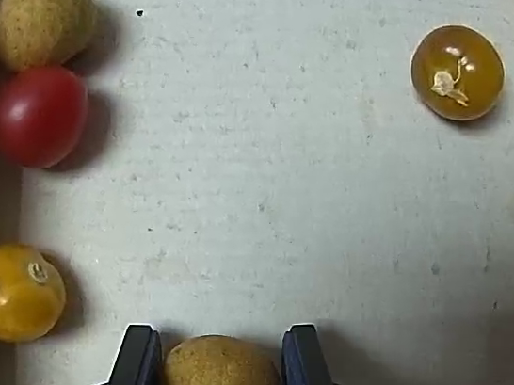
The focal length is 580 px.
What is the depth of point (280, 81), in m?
0.143
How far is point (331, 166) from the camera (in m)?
0.139
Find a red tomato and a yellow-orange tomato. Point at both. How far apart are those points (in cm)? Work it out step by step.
Red tomato: pixel (36, 121), depth ~ 12.3 cm
Yellow-orange tomato: pixel (15, 291), depth ~ 11.4 cm
Gap across the image ~ 3.6 cm
Depth gap = 12.3 - 11.4 = 0.9 cm
Distance = sqrt(gap across the image**2 + depth gap**2) = sqrt(3.6**2 + 0.9**2) = 3.7 cm
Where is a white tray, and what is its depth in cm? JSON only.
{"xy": [265, 176], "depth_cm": 13.8}
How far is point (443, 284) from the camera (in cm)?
13.4
